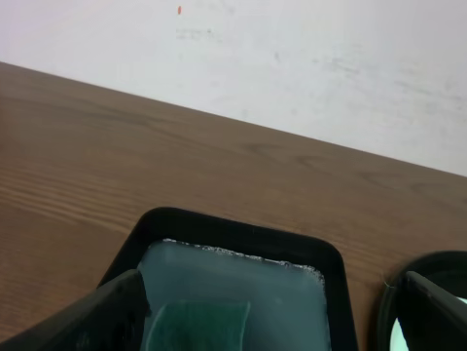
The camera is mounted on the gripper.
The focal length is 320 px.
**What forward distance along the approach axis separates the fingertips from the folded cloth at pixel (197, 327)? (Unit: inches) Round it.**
3 in

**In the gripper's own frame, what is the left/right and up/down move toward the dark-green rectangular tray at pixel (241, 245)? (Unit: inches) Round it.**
1 in left, 5 in down

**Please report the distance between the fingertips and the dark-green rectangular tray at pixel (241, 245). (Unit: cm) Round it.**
22 cm

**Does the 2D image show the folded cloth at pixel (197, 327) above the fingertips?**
no

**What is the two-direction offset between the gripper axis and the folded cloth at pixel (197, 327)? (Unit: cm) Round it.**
5 cm left, 12 cm down

